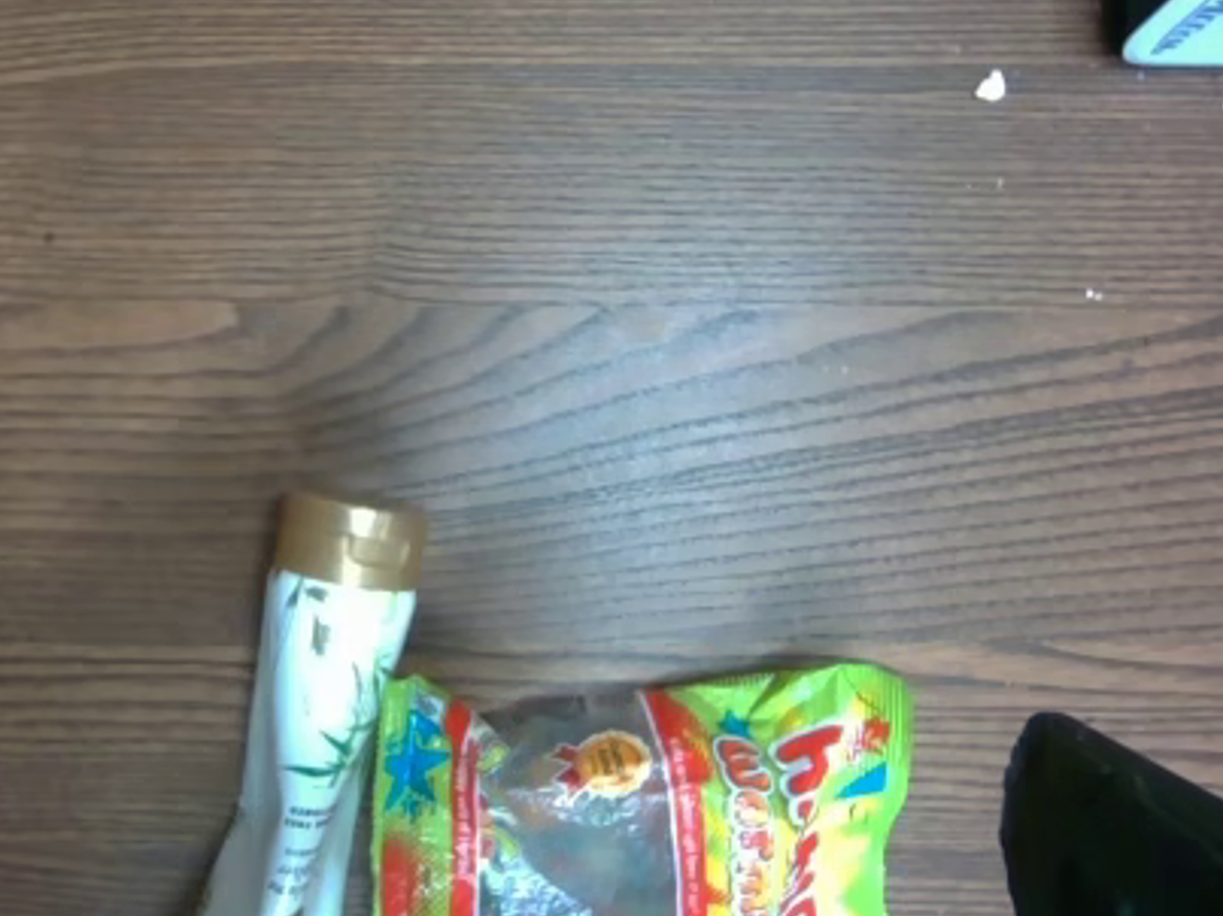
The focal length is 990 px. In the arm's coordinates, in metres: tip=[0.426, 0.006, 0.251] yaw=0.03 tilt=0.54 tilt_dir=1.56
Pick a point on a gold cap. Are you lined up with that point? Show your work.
Gold cap: pixel (353, 538)
Going straight down, the gripper lands at: (455, 572)
Gap right in the image ≈ -0.032 m
Gap up in the image ≈ 0.013 m
Image right, in the arm's axes = (cos(yaw), sin(yaw)) = (cos(0.03), sin(0.03)) = (1.000, 0.030)
Image up, in the arm's axes = (-sin(yaw), cos(yaw)) = (-0.030, 1.000)
Move = gap right × image right + gap up × image up = -0.032 × (1.000, 0.030) + 0.013 × (-0.030, 1.000) = (-0.032, 0.012) m
New position = tip + move = (0.426, 0.006) + (-0.032, 0.012) = (0.394, 0.018) m
Distance to move = √((-0.032)² + 0.012²) = 0.034 m
Lined up (within 0.02 m)? 0.034 ≥ 0.02, so no
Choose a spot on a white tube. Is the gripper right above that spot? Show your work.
White tube: pixel (338, 611)
Going straight down, the gripper lands at: (455, 572)
Gap right in the image ≈ -0.035 m
Gap up in the image ≈ -0.009 m
Image right, in the arm's axes = (cos(yaw), sin(yaw)) = (cos(0.03), sin(0.03)) = (1.000, 0.030)
Image up, in the arm's axes = (-sin(yaw), cos(yaw)) = (-0.030, 1.000)
Move = gap right × image right + gap up × image up = -0.035 × (1.000, 0.030) + (-0.009) × (-0.030, 1.000) = (-0.035, -0.010) m
New position = tip + move = (0.426, 0.006) + (-0.035, -0.010) = (0.391, -0.004) m
Distance to move = √((-0.035)² + (-0.010)²) = 0.036 m
Lined up (within 0.02 m)? 0.036 ≥ 0.02, so no
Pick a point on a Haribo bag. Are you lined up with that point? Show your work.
Haribo bag: pixel (635, 826)
Going straight down, the gripper lands at: (455, 572)
Gap right in the image ≈ 0.057 m
Gap up in the image ≈ -0.076 m
Image right, in the arm's axes = (cos(yaw), sin(yaw)) = (cos(0.03), sin(0.03)) = (1.000, 0.030)
Image up, in the arm's axes = (-sin(yaw), cos(yaw)) = (-0.030, 1.000)
Move = gap right × image right + gap up × image up = 0.057 × (1.000, 0.030) + (-0.076) × (-0.030, 1.000) = (0.059, -0.074) m
New position = tip + move = (0.426, 0.006) + (0.059, -0.074) = (0.485, -0.068) m
Distance to move = √(0.059² + (-0.074)²) = 0.095 m
Lined up (within 0.02 m)? 0.095 ≥ 0.02, so no
